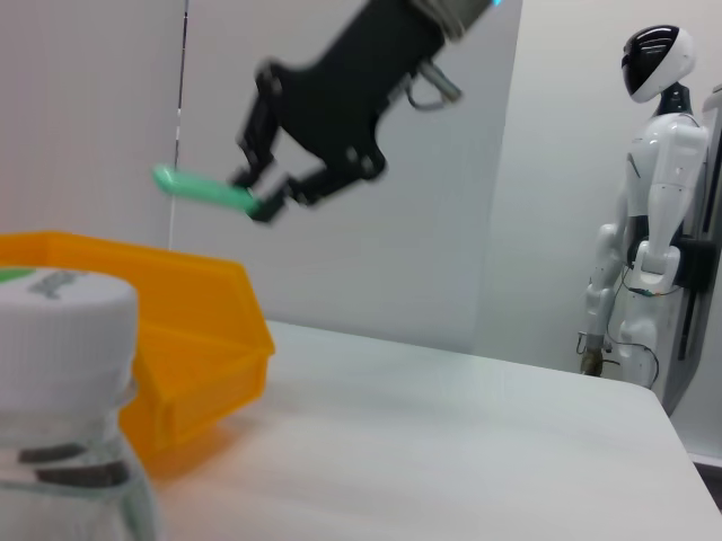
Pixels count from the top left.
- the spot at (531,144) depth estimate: 96 inches
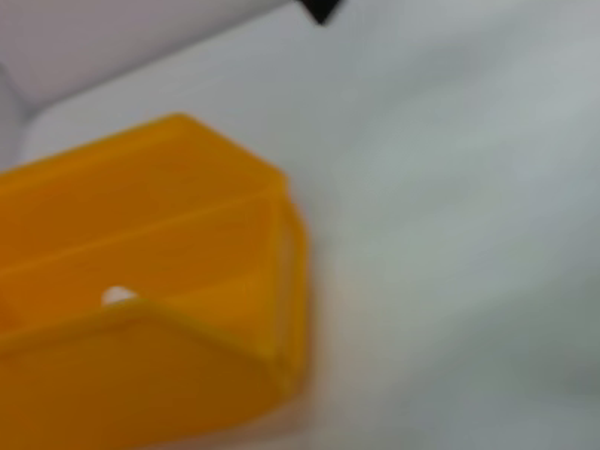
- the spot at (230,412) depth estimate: 19 inches
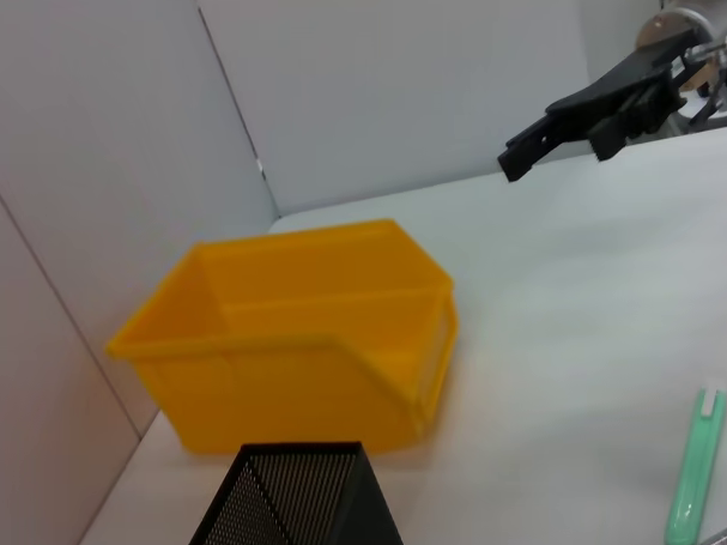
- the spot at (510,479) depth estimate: 18 inches
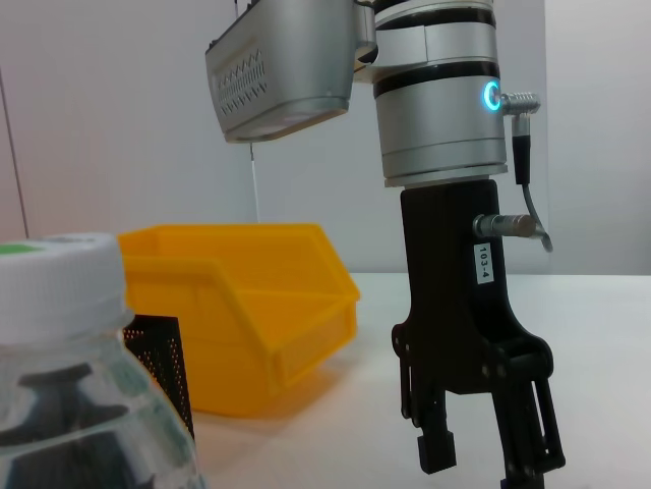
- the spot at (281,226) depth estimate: 21 inches
